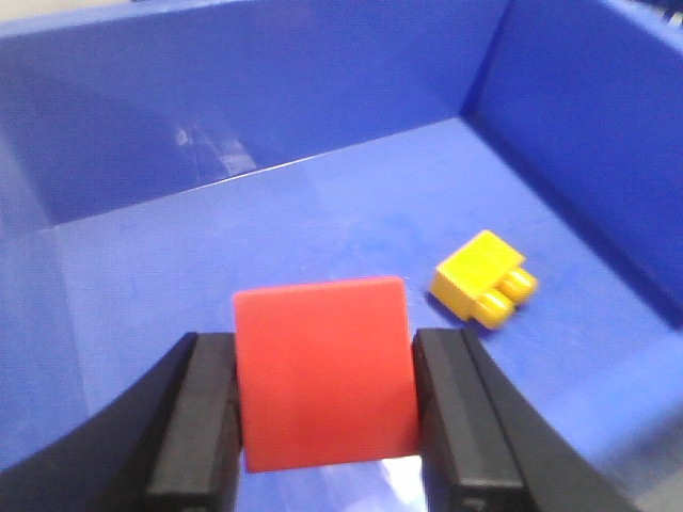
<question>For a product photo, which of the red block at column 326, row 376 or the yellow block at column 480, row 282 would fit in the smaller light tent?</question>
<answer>the red block</answer>
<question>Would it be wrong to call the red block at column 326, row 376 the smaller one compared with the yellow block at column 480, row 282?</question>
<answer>no</answer>
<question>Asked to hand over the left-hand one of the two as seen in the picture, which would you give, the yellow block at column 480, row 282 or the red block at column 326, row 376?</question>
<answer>the red block</answer>
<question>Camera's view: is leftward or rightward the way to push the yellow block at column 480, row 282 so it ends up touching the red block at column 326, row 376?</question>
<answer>leftward</answer>
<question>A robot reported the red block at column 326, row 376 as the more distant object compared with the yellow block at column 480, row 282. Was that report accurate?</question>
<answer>no</answer>
